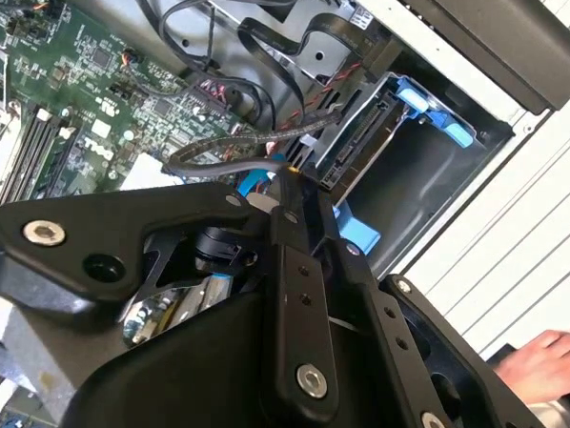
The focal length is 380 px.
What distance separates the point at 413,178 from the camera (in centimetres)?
25.7

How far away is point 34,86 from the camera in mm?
314

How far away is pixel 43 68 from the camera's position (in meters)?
0.31

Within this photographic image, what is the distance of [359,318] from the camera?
0.320ft

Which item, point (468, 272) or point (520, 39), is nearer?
point (520, 39)

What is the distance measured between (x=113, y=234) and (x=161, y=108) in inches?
10.59

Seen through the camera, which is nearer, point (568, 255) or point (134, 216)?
point (134, 216)

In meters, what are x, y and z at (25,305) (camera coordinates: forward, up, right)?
(0.067, -0.017, -0.047)

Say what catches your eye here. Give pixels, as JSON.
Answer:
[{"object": "grey sleeved wire", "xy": [219, 168]}]

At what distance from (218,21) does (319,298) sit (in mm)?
284

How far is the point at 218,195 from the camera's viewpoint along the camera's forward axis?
0.11 metres

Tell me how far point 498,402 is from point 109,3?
0.36 metres

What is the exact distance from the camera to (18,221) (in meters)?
0.07

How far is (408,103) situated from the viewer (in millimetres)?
186

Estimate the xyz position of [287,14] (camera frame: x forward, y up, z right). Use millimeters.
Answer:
(224, 119, 1)

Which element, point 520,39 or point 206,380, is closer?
point 206,380

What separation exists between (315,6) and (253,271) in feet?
0.58

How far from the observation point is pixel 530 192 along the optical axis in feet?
1.22
